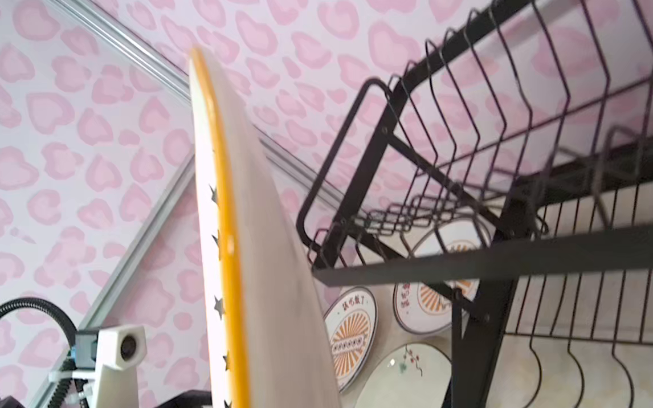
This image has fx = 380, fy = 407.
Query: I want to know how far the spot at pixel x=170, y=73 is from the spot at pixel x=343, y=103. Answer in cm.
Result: around 37.2 centimetres
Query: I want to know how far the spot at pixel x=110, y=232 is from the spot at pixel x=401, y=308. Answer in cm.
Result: around 54.7 centimetres
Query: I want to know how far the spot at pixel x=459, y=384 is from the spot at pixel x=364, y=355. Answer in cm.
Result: around 26.5 centimetres
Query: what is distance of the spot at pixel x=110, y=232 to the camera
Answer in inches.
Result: around 27.8 inches
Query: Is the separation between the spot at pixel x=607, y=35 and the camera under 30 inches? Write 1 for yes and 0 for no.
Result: 1
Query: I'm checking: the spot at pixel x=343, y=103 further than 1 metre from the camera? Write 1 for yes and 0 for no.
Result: 0
